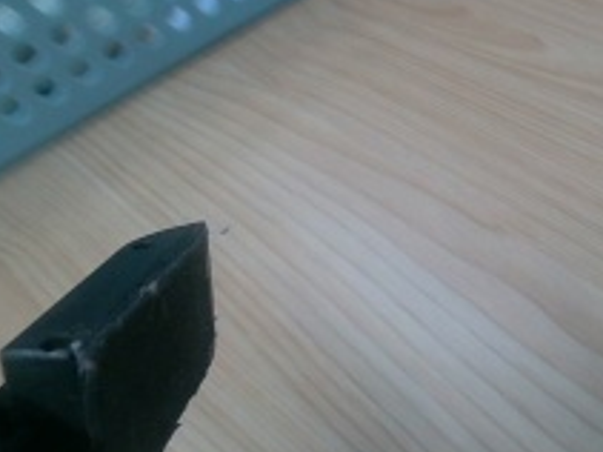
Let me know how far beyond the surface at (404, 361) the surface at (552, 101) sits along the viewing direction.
5.7 cm

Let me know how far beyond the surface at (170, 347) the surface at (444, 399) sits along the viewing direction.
8.5 cm

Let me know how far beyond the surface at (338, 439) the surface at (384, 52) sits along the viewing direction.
10.5 cm

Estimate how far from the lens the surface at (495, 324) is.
17.9 cm

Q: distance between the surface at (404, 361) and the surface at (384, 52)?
15.0 cm

